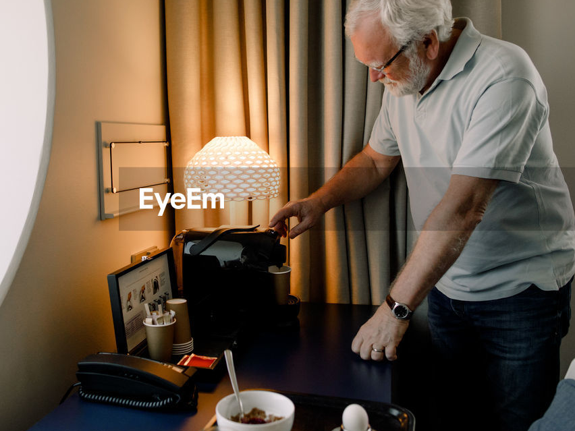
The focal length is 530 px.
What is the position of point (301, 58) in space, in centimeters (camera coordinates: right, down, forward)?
(5, -54, 181)

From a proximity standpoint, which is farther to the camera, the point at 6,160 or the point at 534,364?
the point at 534,364

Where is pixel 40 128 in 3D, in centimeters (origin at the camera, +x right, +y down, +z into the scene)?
(-56, -20, 116)

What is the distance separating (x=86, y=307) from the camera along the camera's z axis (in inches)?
57.0

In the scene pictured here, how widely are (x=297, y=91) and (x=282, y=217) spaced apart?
0.44 m

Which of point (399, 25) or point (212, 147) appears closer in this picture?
point (399, 25)

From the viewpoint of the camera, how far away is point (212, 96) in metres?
1.96

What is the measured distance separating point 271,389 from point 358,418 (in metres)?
0.30

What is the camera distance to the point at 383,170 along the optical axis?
5.82 feet

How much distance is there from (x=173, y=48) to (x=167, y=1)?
178 millimetres

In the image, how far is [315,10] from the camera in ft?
6.12

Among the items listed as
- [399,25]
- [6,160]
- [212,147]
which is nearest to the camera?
[6,160]

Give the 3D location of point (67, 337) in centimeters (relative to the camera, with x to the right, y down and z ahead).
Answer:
(-58, 32, 136)

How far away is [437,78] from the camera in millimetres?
1509

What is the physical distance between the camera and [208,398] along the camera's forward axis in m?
1.18

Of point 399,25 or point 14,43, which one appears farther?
point 399,25

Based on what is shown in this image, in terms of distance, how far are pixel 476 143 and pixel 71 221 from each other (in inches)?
41.8

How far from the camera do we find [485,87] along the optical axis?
1393mm

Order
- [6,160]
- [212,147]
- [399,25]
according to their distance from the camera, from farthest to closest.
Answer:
[212,147], [399,25], [6,160]

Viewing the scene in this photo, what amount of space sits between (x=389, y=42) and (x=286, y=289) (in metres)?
0.78

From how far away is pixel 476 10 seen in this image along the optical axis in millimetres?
1742

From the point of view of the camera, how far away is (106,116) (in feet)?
4.93

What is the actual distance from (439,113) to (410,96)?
12cm
